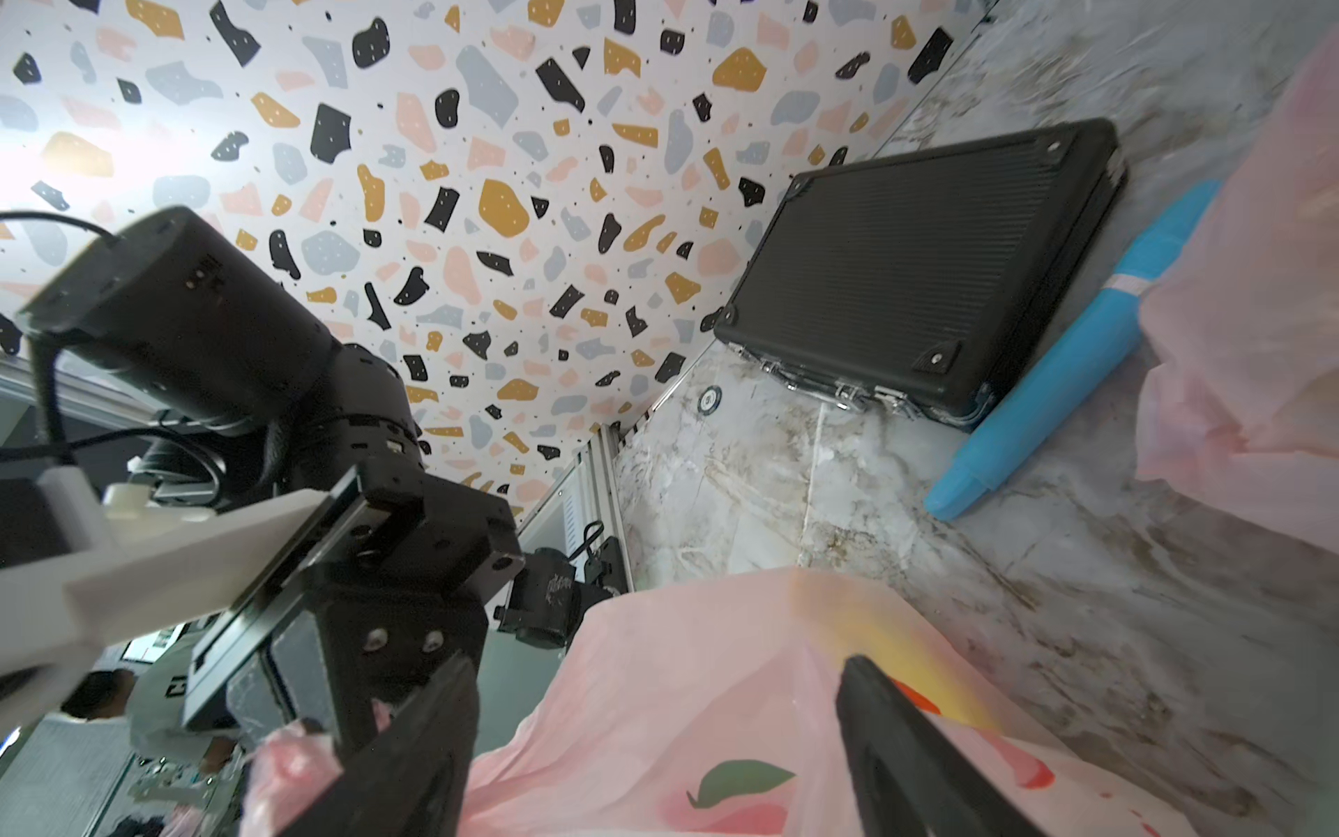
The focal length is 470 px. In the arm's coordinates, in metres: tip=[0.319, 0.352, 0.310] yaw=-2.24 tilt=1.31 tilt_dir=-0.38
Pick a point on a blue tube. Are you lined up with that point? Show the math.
Blue tube: pixel (1104, 335)
Spot straight below the gripper: (1063, 793)
Gap right in the picture ≈ 0.128 m
Gap up in the picture ≈ 0.197 m
Picture right, in the arm's axes = (cos(yaw), sin(yaw)) = (cos(-2.24), sin(-2.24)) = (-0.620, -0.784)
Picture up, in the arm's axes = (-sin(yaw), cos(yaw)) = (0.784, -0.620)
Move = gap right × picture right + gap up × picture up = 0.128 × (-0.620, -0.784) + 0.197 × (0.784, -0.620) = (0.075, -0.222) m
Target = tip + move = (0.319, 0.352) + (0.075, -0.222) = (0.394, 0.130) m
Length of the move = √(0.075² + (-0.222)²) = 0.234 m
Lined up (within 0.02 m)? 0.234 ≥ 0.02, so no
